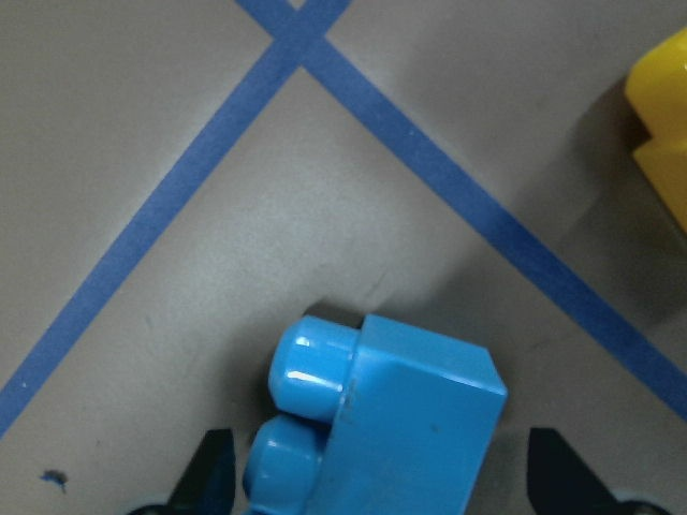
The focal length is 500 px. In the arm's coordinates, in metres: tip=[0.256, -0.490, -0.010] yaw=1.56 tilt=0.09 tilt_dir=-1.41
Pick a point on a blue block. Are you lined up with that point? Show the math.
Blue block: pixel (392, 402)
Where the gripper would land: (384, 437)
Offset right in the picture ~ 0.003 m
Offset up in the picture ~ 0.027 m
Picture right, in the arm's axes = (cos(yaw), sin(yaw)) = (cos(1.56), sin(1.56)) = (0.011, 1.000)
Picture up, in the arm's axes = (-sin(yaw), cos(yaw)) = (-1.000, 0.011)
Move = offset right * picture right + offset up * picture up = 0.003 * (0.011, 1.000) + 0.027 * (-1.000, 0.011) = (-0.027, 0.003) m
New position = tip + move = (0.256, -0.490) + (-0.027, 0.003) = (0.229, -0.487) m
Distance to move = sqrt((-0.027)**2 + 0.003**2) = 0.027 m
Lined up (within 0.02 m)? 0.027 >= 0.02, so no
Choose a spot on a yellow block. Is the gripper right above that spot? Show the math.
Yellow block: pixel (657, 81)
Where the gripper would land: (384, 437)
Offset right in the picture ~ 0.064 m
Offset up in the picture ~ 0.102 m
Picture right, in the arm's axes = (cos(yaw), sin(yaw)) = (cos(1.56), sin(1.56)) = (0.011, 1.000)
Picture up, in the arm's axes = (-sin(yaw), cos(yaw)) = (-1.000, 0.011)
Move = offset right * picture right + offset up * picture up = 0.064 * (0.011, 1.000) + 0.102 * (-1.000, 0.011) = (-0.101, 0.065) m
New position = tip + move = (0.256, -0.490) + (-0.101, 0.065) = (0.155, -0.425) m
Distance to move = sqrt((-0.101)**2 + 0.065**2) = 0.120 m
Lined up (within 0.02 m)? 0.120 >= 0.02, so no
